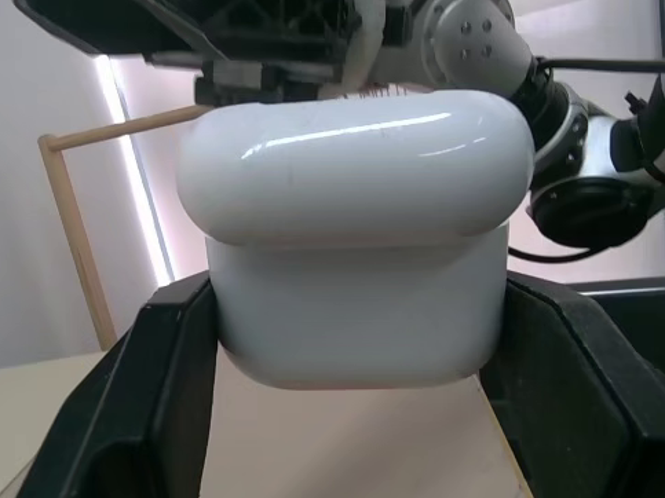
Out of pixel column 62, row 428 and pixel column 503, row 325, which one is the farther away?
1. pixel column 62, row 428
2. pixel column 503, row 325
Answer: 2.
In this picture, how far from the camera is pixel column 280, row 179?
1. 60.6 centimetres
2. 30.2 centimetres
3. 15.0 centimetres
4. 7.5 centimetres
Answer: 4.
Where along the depth axis is pixel column 94, row 425, counting from the camera?
1. 12.8 centimetres
2. 6.0 centimetres
Answer: 2.
